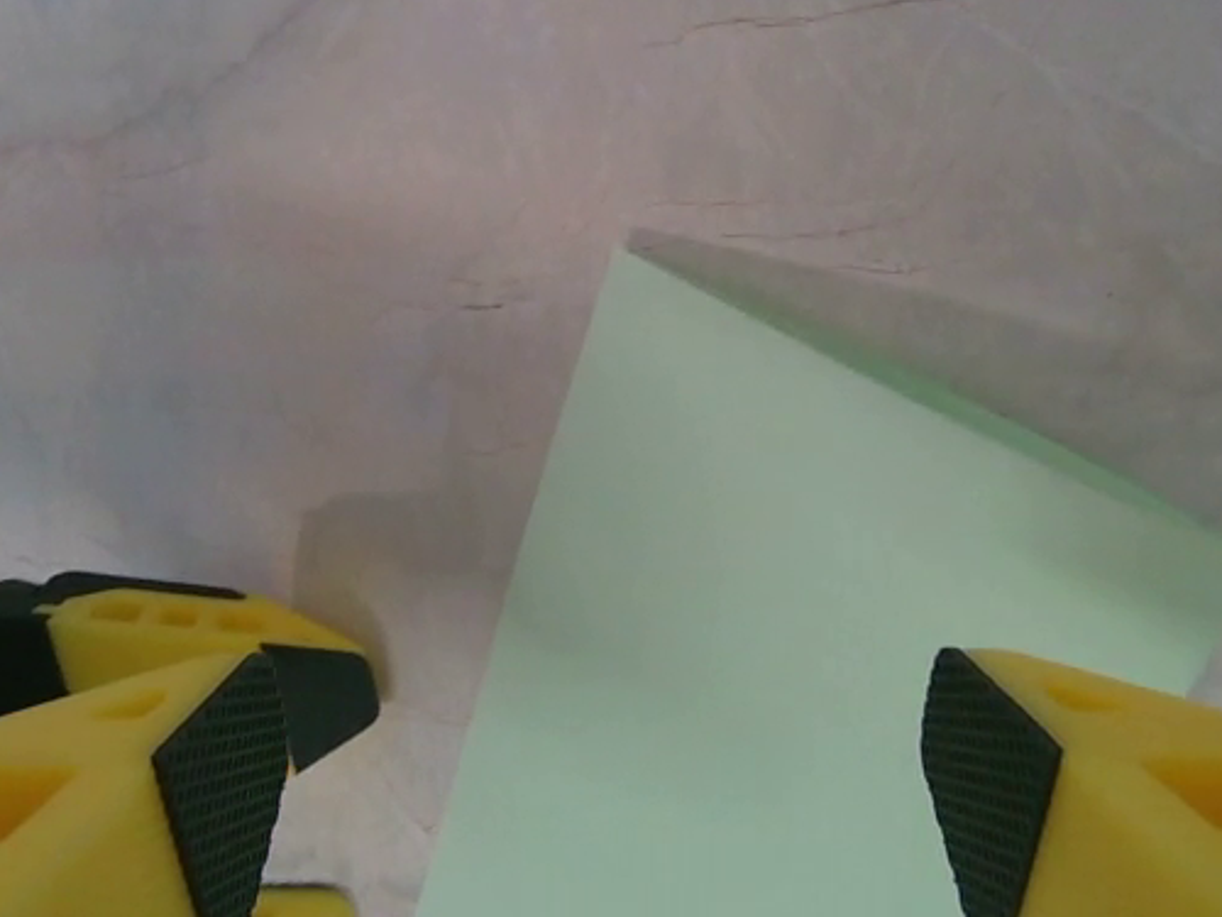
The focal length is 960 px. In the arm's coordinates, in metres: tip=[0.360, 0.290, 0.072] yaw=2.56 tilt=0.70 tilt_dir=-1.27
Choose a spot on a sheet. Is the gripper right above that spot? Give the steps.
Sheet: at (795, 605)
Spot straight below the gripper: (819, 560)
Offset right in the picture ≈ -0.004 m
Offset up in the picture ≈ -0.008 m
Picture right, in the arm's axes = (cos(yaw), sin(yaw)) = (cos(2.56), sin(2.56)) = (-0.836, 0.549)
Picture up, in the arm's axes = (-sin(yaw), cos(yaw)) = (-0.549, -0.836)
Move = offset right * picture right + offset up * picture up = -0.004 * (-0.836, 0.549) + (-0.008) * (-0.549, -0.836) = (0.008, 0.004) m
Goal = tip + move = (0.360, 0.290) + (0.008, 0.004) = (0.368, 0.294) m
Distance to move = sqrt(0.008^2 + 0.004^2) = 0.009 m
Lined up (within 0.02 m)? 0.009 < 0.02, so yes
